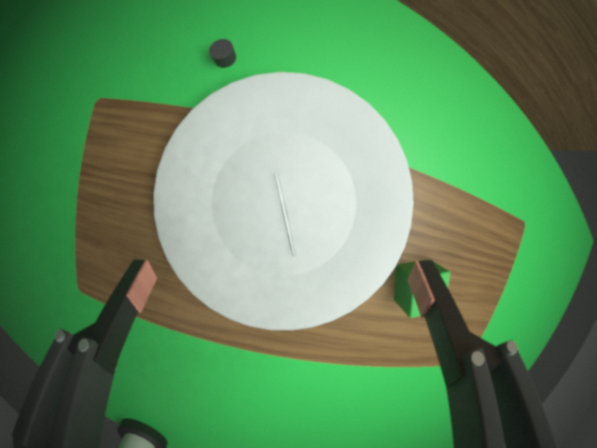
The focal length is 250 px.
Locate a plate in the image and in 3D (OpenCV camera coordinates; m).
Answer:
[321, 190], at (0.019, -0.027, 0.206)

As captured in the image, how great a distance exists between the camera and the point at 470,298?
24.6 cm

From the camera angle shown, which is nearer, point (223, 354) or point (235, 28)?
point (235, 28)

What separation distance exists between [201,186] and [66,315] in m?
0.273

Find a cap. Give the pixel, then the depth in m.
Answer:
(223,53), 0.165 m

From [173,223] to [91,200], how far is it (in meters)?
0.109

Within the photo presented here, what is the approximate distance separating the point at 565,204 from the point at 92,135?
0.650m

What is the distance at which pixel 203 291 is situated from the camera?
0.651ft

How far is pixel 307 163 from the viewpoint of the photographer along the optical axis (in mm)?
201

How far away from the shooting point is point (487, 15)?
0.265 meters

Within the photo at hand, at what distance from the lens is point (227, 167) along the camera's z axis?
197mm

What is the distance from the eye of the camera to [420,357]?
0.256 meters

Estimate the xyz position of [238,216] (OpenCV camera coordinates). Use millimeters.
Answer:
(-50, -7, 205)

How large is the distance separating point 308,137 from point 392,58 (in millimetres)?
120

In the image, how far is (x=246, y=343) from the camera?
23.3cm

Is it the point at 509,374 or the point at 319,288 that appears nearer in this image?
the point at 509,374

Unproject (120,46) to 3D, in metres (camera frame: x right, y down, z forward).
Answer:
(-0.184, -0.184, 0.168)

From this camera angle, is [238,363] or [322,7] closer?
[322,7]

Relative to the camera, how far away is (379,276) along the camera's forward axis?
0.678ft
